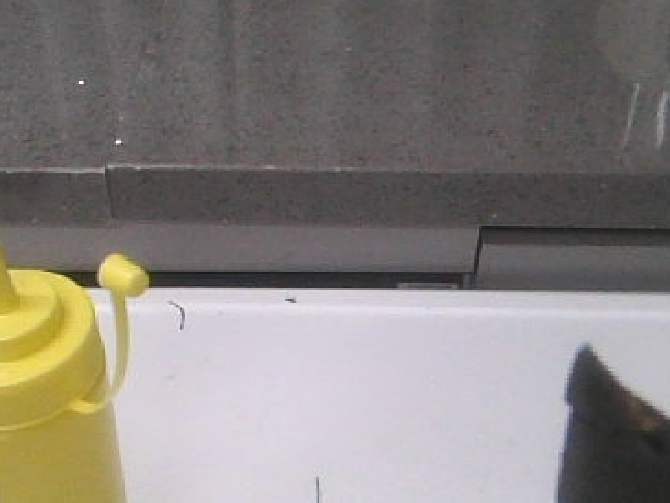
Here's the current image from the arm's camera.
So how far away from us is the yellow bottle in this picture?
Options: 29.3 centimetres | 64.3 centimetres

29.3 centimetres

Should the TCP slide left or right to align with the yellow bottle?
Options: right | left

left

